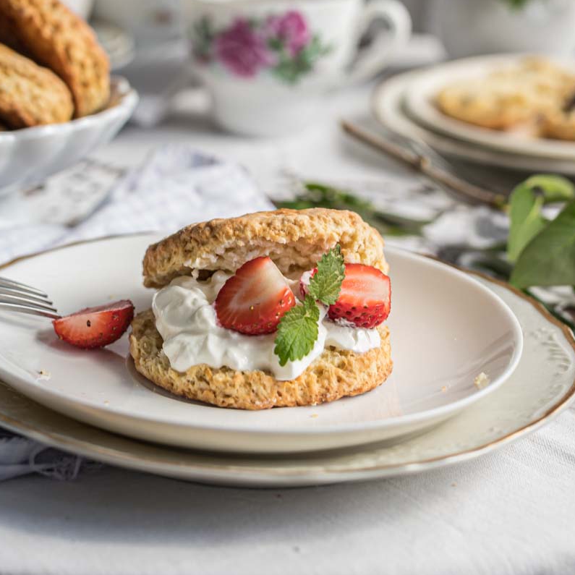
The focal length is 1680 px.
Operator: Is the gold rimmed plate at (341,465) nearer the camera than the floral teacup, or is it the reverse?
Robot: The gold rimmed plate.
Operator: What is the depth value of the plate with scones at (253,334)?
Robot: 530mm.
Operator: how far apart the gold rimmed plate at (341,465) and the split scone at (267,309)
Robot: 60mm.
